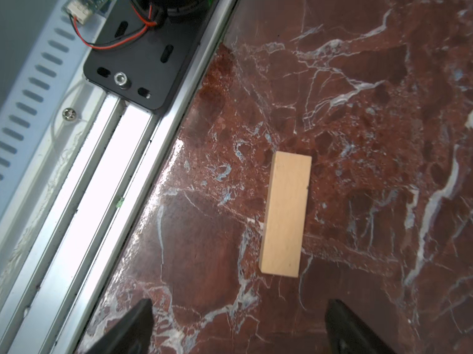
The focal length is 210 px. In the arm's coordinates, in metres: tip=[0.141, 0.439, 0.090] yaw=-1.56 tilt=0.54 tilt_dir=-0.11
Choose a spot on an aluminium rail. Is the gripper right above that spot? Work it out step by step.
Aluminium rail: at (90, 161)
Spot straight below the gripper: (232, 260)
Gap right in the image ≈ -0.116 m
Gap up in the image ≈ 0.075 m
Image right, in the arm's axes = (cos(yaw), sin(yaw)) = (cos(-1.56), sin(-1.56)) = (0.011, -1.000)
Image up, in the arm's axes = (-sin(yaw), cos(yaw)) = (1.000, 0.011)
Move = gap right × image right + gap up × image up = -0.116 × (0.011, -1.000) + 0.075 × (1.000, 0.011) = (0.074, 0.117) m
New position = tip + move = (0.141, 0.439) + (0.074, 0.117) = (0.215, 0.556) m
Length of the move = √(0.074² + 0.117²) = 0.138 m
Lined up (within 0.02 m)? 0.138 ≥ 0.02, so no
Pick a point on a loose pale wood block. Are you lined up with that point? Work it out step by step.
Loose pale wood block: at (287, 215)
Spot straight below the gripper: (232, 260)
Gap right in the image ≈ 0.041 m
Gap up in the image ≈ 0.036 m
Image right, in the arm's axes = (cos(yaw), sin(yaw)) = (cos(-1.56), sin(-1.56)) = (0.011, -1.000)
Image up, in the arm's axes = (-sin(yaw), cos(yaw)) = (1.000, 0.011)
Move = gap right × image right + gap up × image up = 0.041 × (0.011, -1.000) + 0.036 × (1.000, 0.011) = (0.036, -0.041) m
New position = tip + move = (0.141, 0.439) + (0.036, -0.041) = (0.177, 0.398) m
Length of the move = √(0.036² + (-0.041)²) = 0.055 m
Lined up (within 0.02 m)? 0.055 ≥ 0.02, so no
